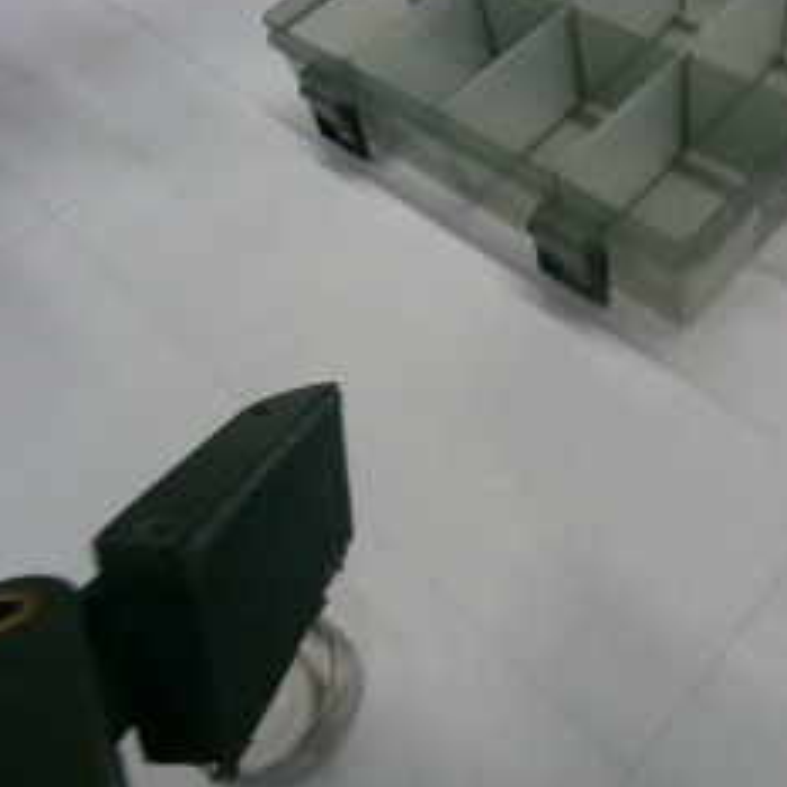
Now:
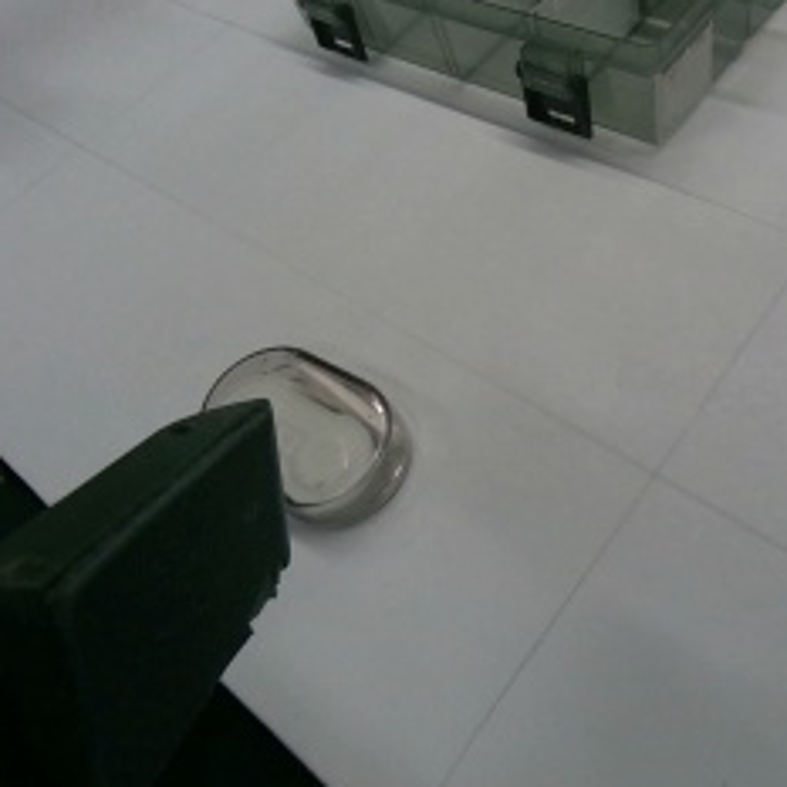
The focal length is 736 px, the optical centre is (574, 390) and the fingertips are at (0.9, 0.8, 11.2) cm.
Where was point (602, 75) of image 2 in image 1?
[627, 254]
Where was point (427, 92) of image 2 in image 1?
[431, 209]
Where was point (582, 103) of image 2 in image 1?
[600, 276]
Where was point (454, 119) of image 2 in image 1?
[457, 249]
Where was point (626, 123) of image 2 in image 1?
[648, 292]
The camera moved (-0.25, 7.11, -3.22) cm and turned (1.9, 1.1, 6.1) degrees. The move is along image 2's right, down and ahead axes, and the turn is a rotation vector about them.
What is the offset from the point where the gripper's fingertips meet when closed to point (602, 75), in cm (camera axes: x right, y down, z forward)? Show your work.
Same point in image 1: (627, 254)
Lens distortion: small
Corrected for the turn = (627, 254) rotated by (-1.9, -1.1, -6.1) degrees = (599, 275)
Shift in y = 275 - 75 = 200 px
Pixels from centre = 275 - 390 = -115 px
Depth = (focal length * move down - pixels from centre * move ahead) / shift = (736 * 7.11 - (-115) * (-3.22)) / 200 = (5232.96 - 370.3) / 200 = 4862.66 / 200 = 24.3 cm
Right of the camera = (x - centre x) * depth / focal length = (602 - 574) * 24.3 / 736 = 0.9 cm
Down from the camera = (y - centre y) * depth / focal length = (75 - 390) * 24.3 / 736 = -10.4 cm
From the fingertips = (right, down, depth) - fingertips = (0.9, -10.4, 24.3) - (0.9, 0.8, 11.2) = (0.0, -11.2, 13.1) cm
Would the fingertips close on that exact spot? no
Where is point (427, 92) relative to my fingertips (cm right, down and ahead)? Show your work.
Same point in image 1: (431, 209)
Lens distortion: small
Corrected for the turn = (431, 209) rotated by (-1.9, -1.1, -6.1) degrees = (400, 251)
Shift in y = 251 - 92 = 159 px
Pixels from centre = 251 - 390 = -139 px
Depth = (focal length * move down - pixels from centre * move ahead) / shift = (736 * 7.11 - (-139) * (-3.22)) / 159 = (5232.96 - 447.58) / 159 = 4785.38 / 159 = 30.1 cm
Right of the camera = (x - centre x) * depth / focal length = (427 - 574) * 30.1 / 736 = -6.0 cm
Down from the camera = (y - centre y) * depth / focal length = (92 - 390) * 30.1 / 736 = -12.2 cm
From the fingertips = (right, down, depth) - fingertips = (-6.0, -12.2, 30.1) - (0.9, 0.8, 11.2) = (-6.9, -13.0, 18.9) cm
Would the fingertips close on that exact spot? no
